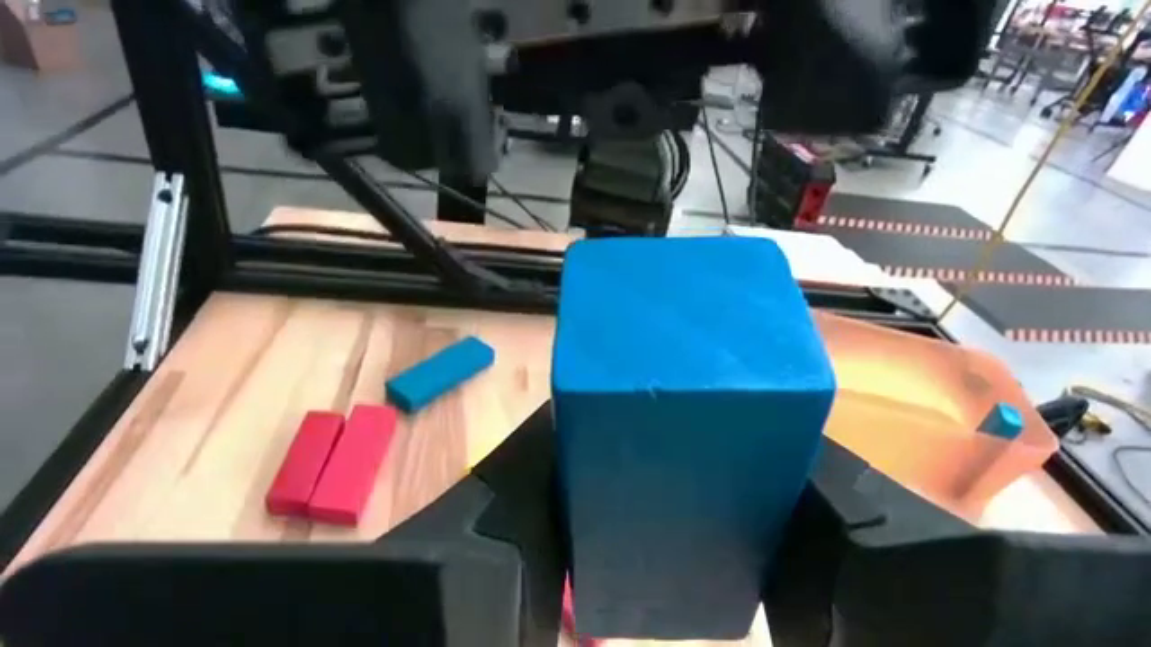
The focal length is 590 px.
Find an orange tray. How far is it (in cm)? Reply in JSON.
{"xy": [921, 385], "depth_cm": 53.0}
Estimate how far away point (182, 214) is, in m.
0.457
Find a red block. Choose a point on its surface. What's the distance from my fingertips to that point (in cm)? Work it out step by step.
Where the fingertips would meet: pixel (641, 424), depth ≈ 10.9 cm
Red block: pixel (342, 493), depth ≈ 35.0 cm
Forward = object depth - fingertip depth = 35.0 - 10.9 = 24.1 cm
Right of the fingertips ≈ -15.7 cm
Down from the fingertips ≈ 8.3 cm
Distance = √(forward² + right² + down²) = √(24.1² + (-15.7)² + 8.3²) = 29.9 cm
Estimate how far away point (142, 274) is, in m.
0.438
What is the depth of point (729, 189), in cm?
336.0
